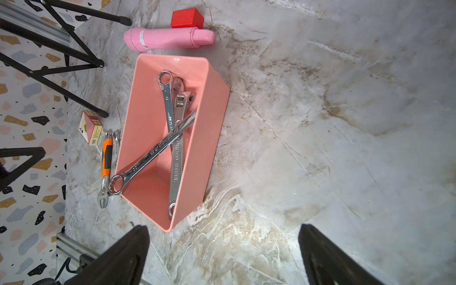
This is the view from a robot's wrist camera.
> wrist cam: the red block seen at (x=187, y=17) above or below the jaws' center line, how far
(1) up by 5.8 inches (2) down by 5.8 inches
1
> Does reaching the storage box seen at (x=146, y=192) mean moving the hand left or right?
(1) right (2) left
2
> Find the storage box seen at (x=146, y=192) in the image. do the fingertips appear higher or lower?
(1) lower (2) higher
1
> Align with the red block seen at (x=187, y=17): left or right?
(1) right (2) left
2
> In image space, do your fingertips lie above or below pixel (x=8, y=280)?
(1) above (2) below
1
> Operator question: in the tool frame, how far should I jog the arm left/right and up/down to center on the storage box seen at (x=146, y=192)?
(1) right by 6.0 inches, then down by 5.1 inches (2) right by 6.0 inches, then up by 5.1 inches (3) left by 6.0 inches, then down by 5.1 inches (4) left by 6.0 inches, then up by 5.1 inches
3
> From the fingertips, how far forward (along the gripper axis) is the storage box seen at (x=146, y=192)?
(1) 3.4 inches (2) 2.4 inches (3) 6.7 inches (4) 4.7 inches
3
